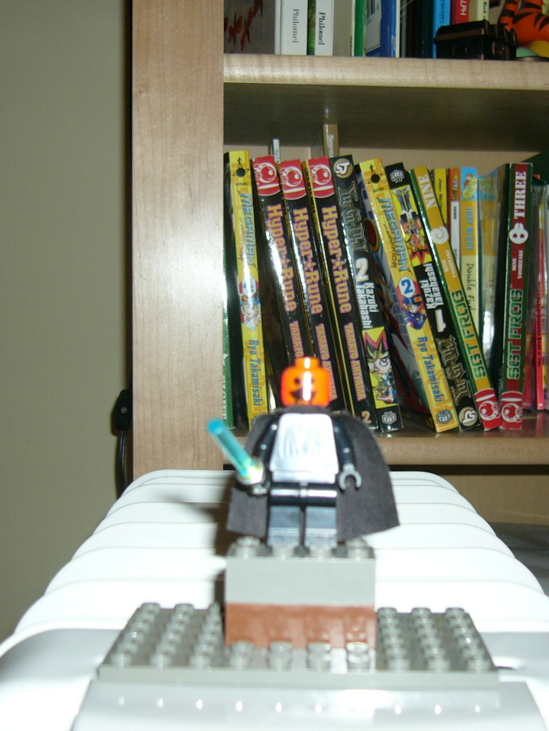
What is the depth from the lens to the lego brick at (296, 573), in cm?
23.7
